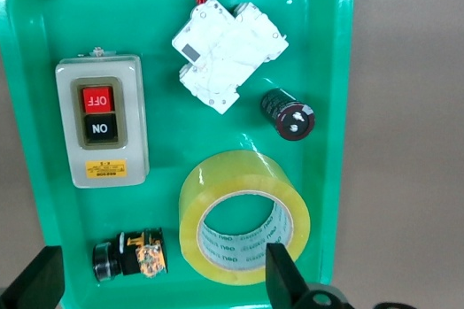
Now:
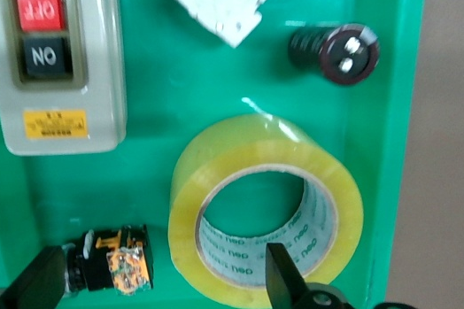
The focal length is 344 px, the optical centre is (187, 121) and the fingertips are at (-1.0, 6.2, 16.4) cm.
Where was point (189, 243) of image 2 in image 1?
[194, 241]
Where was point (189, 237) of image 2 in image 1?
[193, 237]
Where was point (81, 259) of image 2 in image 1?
[118, 253]
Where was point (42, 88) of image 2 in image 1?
[98, 147]
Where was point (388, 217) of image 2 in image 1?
[330, 221]
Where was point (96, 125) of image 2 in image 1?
[132, 168]
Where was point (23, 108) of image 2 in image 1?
[85, 160]
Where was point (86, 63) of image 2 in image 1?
[126, 131]
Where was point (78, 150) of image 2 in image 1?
[120, 184]
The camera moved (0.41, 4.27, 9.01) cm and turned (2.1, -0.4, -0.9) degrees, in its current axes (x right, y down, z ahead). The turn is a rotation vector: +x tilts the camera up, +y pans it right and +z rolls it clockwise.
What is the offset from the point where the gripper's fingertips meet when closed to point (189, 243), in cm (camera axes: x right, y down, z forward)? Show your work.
In image 1: (194, 241)
Lens distortion: small, but there's too little parallax to triangulate reliably
Depth by eye ≈ 19.4 cm
Right of the camera = (x - centre x) × depth / focal length = (189 - 187) × 19.4 / 344 = 0.1 cm
Down from the camera = (y - centre y) × depth / focal length = (243 - 121) × 19.4 / 344 = 6.9 cm
Offset = (right, down, depth) - fingertips = (0.1, 6.9, 19.4) - (-1.0, 6.2, 16.4) = (1.1, 0.7, 3.0) cm
Between the fingers? no
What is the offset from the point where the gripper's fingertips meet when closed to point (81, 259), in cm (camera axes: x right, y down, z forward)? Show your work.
In image 1: (118, 253)
Lens distortion: small
Corrected for the turn = (118, 253) rotated by (-2.1, 0.4, 0.9) degrees = (117, 266)
Disparity in x = 117 - 81 = 36 px
Pixels from centre = 117 - 187 = -70 px
Depth = (focal length × move right - pixels from centre × move ahead) / disparity = (344 × 0.41 - (-70) × 9.01) / 36 = (141.04 - (-630.7)) / 36 = 771.74 / 36 = 21.4 cm
Right of the camera = (x - centre x) × depth / focal length = (81 - 187) × 21.4 / 344 = -6.6 cm
Down from the camera = (y - centre y) × depth / focal length = (259 - 121) × 21.4 / 344 = 8.6 cm
Offset = (right, down, depth) - fingertips = (-6.6, 8.6, 21.4) - (-1.0, 6.2, 16.4) = (-5.6, 2.4, 5.0) cm
Between the fingers? no
